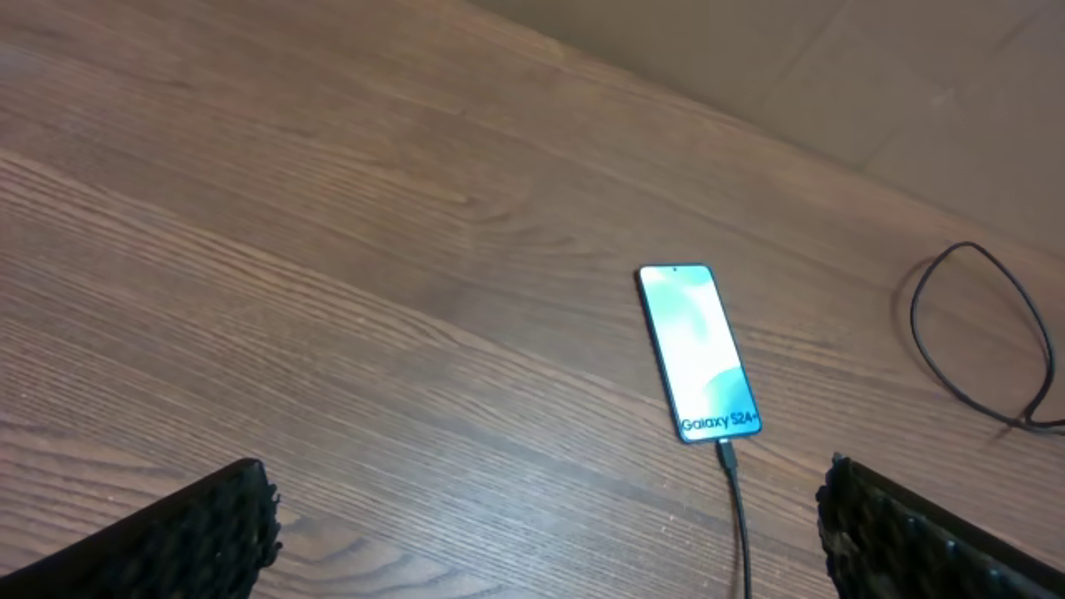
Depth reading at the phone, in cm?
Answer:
45.7 cm
